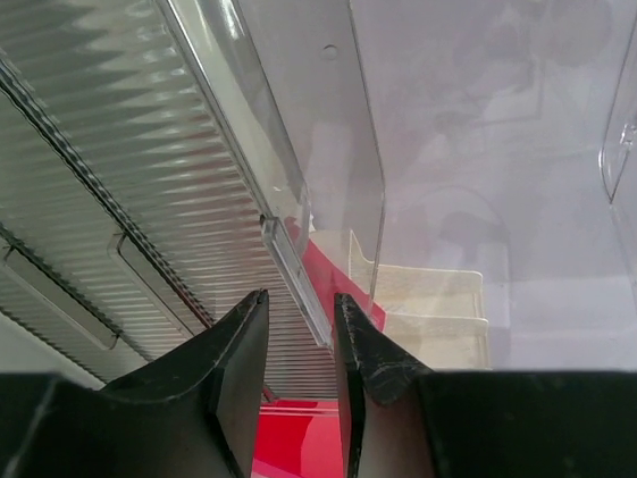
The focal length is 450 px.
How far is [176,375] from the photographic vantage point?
78 mm

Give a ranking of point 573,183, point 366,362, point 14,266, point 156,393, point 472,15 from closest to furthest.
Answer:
point 156,393 < point 366,362 < point 14,266 < point 472,15 < point 573,183

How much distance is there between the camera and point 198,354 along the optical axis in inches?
3.55

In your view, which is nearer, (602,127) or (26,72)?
(26,72)

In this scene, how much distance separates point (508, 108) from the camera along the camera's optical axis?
30.0 centimetres

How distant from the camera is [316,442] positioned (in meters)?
0.450

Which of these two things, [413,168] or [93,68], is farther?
[413,168]

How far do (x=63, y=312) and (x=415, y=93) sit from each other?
0.823 ft

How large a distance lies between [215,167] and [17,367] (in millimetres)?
179

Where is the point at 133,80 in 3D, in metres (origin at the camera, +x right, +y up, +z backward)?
(-0.045, 0.039, -0.109)

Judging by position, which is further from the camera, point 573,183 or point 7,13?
point 573,183

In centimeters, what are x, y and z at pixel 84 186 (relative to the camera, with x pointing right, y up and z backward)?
(-7.3, 1.6, -13.8)

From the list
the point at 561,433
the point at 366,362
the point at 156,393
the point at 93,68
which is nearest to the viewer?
the point at 561,433

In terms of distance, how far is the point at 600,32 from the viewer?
0.846 feet

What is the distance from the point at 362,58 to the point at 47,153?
22.9 cm

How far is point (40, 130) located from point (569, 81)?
0.292 m

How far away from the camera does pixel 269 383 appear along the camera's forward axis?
240 mm

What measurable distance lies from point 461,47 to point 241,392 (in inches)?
10.50

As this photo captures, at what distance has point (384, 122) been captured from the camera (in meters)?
0.324

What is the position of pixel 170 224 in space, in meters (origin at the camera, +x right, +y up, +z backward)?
(-0.048, 0.005, -0.146)

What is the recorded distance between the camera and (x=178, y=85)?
0.359ft

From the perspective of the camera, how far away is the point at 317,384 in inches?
9.11

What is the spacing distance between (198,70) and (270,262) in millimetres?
69
